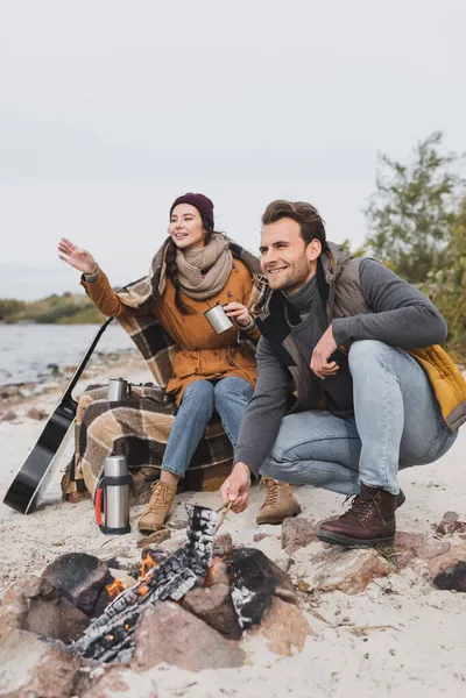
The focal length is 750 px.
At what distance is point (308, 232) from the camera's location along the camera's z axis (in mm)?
3109

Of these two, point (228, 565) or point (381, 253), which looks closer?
point (228, 565)

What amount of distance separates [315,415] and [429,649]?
46.3 inches

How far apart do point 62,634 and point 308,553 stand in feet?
3.56

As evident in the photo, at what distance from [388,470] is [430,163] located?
1371cm

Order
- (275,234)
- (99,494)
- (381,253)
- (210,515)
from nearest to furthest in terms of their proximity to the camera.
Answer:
(210,515)
(275,234)
(99,494)
(381,253)

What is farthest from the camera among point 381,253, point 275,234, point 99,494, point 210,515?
point 381,253

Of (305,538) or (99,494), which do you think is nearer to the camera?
(305,538)

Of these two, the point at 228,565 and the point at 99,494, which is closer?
the point at 228,565

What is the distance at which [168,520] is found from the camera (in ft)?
13.0

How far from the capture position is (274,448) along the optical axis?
3234mm

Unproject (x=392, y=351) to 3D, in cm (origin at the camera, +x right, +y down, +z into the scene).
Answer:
(63, 1, 299)

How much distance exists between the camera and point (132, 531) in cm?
388

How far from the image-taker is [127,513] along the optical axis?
3875 mm

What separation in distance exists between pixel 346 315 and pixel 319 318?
13cm

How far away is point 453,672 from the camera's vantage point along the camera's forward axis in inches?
89.5

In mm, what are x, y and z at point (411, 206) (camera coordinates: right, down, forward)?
(3681, -2938, 15539)

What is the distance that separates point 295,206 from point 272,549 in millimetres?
1471

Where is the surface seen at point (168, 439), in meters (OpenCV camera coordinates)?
(-0.36, 0.51, 4.23)

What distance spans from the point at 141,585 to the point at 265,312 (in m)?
1.30

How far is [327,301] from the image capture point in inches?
122

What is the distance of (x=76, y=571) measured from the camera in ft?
8.77

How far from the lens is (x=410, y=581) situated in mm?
2807
